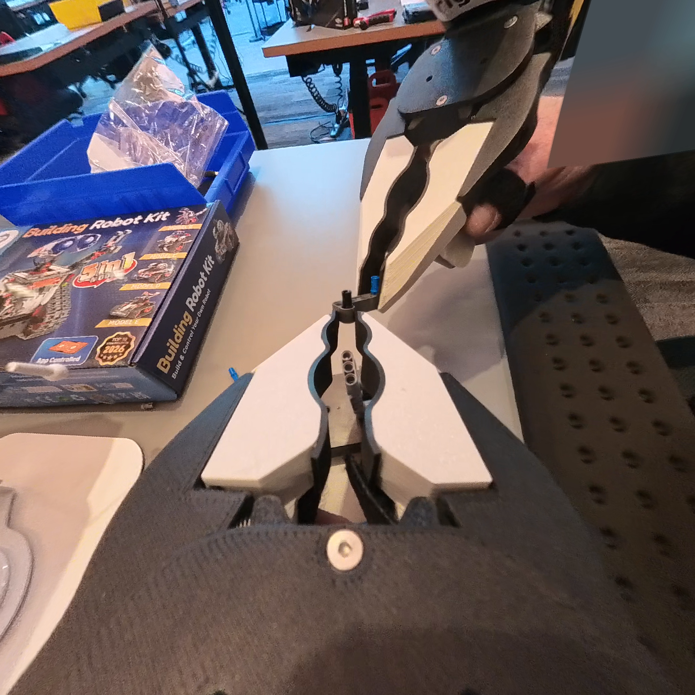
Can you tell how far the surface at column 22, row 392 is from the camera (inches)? 10.3 inches
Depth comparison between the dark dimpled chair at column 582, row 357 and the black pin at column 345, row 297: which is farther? The dark dimpled chair
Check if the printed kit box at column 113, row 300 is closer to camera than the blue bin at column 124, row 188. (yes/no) Yes
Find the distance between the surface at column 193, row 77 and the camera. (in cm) 229.4 centimeters
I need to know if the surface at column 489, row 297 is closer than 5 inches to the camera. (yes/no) No
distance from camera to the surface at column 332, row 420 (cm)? 23.6 centimeters
